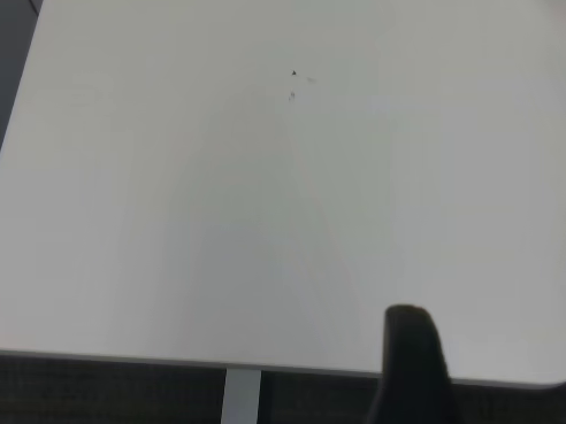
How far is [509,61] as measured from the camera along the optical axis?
1.848 feet

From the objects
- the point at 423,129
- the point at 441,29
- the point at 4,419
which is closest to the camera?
the point at 423,129

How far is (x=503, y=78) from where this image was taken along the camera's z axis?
556 millimetres

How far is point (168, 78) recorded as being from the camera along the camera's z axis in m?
0.569

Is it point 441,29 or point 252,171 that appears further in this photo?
point 441,29

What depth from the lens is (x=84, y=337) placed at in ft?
1.578

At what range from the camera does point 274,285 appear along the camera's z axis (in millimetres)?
491

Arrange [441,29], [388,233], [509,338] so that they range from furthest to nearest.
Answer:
[441,29], [388,233], [509,338]

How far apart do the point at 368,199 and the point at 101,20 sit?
10.88 inches

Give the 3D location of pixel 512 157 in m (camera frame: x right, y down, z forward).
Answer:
(0.172, -0.041, 0.525)

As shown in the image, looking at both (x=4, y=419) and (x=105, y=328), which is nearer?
(x=105, y=328)

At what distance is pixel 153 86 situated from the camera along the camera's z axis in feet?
1.857

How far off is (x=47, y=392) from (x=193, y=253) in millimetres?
917

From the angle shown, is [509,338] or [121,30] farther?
[121,30]

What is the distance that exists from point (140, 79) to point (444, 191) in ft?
0.840

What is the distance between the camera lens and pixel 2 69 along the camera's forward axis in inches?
41.59

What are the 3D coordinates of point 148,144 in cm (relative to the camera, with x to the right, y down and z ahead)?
(-10.3, -5.2, 54.3)

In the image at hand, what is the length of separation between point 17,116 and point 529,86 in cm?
40.2

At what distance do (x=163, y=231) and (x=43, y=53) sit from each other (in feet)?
0.643

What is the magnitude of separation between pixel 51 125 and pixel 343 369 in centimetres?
29.2

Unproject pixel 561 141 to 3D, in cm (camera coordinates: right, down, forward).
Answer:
(21.1, -5.3, 53.0)

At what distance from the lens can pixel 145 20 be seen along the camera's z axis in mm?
595

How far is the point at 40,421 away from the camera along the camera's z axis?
1274 millimetres
